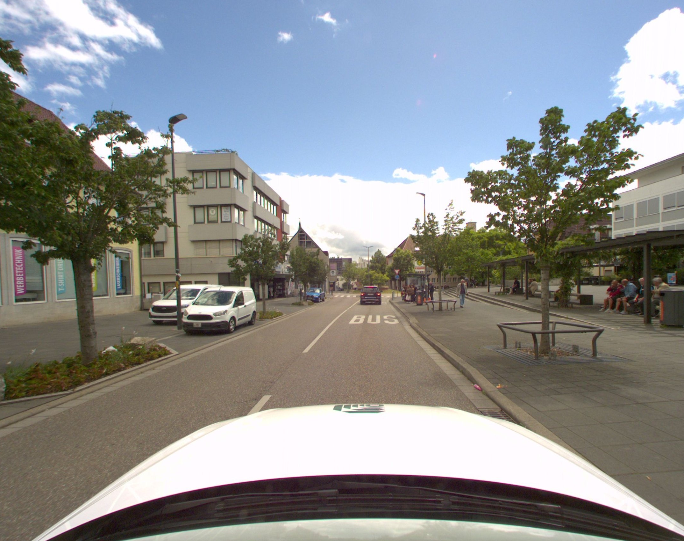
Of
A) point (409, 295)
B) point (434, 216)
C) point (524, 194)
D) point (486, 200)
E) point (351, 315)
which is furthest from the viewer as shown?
point (409, 295)

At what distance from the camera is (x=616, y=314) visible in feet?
35.2

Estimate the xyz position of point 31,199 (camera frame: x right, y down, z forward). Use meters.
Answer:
(-4.67, -1.04, 4.91)

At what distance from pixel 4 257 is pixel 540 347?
63.9 feet

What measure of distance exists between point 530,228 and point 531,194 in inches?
26.4

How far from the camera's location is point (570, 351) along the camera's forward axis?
239 inches

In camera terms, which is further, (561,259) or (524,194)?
(561,259)

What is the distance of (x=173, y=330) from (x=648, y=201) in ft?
158

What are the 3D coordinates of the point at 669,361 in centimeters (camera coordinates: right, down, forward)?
(562, 154, 498)

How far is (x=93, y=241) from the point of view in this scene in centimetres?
610

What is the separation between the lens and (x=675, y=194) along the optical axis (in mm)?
31379

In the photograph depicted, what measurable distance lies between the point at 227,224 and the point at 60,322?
18799 mm

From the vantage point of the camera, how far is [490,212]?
650cm

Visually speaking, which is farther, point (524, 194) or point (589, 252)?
point (589, 252)

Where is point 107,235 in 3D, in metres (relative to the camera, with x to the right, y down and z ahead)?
(-4.82, -0.70, 6.64)

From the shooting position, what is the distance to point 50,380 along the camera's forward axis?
5.17 meters

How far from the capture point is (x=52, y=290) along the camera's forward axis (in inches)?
601

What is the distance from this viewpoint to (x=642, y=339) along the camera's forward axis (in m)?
6.67

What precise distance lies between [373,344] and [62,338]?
10191 millimetres

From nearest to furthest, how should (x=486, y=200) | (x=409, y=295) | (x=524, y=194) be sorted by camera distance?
(x=524, y=194) → (x=486, y=200) → (x=409, y=295)

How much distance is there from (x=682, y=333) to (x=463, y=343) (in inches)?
205

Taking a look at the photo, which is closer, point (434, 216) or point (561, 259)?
point (561, 259)

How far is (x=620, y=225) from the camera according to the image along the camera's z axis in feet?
124
